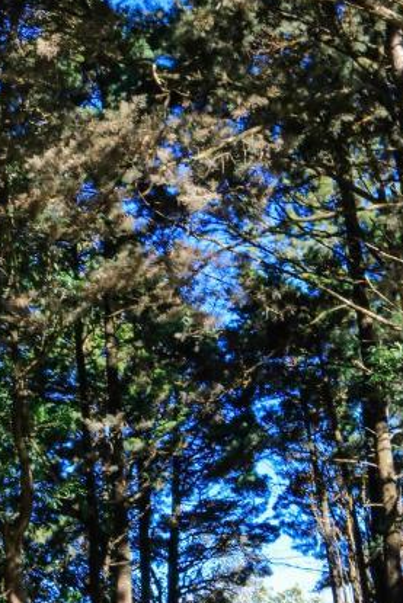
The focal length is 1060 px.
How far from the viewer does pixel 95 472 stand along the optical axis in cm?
1860

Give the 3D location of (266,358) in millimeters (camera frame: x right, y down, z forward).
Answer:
(1093, 950, 17733)

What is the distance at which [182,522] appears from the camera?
81.5ft

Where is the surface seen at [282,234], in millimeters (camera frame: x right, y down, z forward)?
(995, -801, 13089)

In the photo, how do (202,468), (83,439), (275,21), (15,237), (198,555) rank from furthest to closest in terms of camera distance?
(198,555), (202,468), (83,439), (15,237), (275,21)

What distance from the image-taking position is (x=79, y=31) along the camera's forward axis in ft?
39.9

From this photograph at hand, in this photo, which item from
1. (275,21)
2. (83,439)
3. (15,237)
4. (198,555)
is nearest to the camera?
(275,21)

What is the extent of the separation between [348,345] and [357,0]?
827 centimetres

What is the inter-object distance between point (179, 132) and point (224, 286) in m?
2.80

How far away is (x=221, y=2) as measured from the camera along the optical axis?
1081 centimetres

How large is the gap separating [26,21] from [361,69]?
414 centimetres

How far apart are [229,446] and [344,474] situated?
4494 millimetres

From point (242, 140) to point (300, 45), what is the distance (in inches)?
45.5

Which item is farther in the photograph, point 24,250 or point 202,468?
point 202,468

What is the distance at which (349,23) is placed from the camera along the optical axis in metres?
12.0

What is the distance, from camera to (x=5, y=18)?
13481 mm

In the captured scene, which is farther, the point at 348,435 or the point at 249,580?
the point at 249,580

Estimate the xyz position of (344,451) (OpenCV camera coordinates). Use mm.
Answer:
(2750, 2883, 20249)

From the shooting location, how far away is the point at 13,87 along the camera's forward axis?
41.0ft

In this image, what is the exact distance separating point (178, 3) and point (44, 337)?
14.4 feet

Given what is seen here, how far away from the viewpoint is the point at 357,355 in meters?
17.6

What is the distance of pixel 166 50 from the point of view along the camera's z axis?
40.0 ft

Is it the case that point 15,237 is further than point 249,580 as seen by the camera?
No
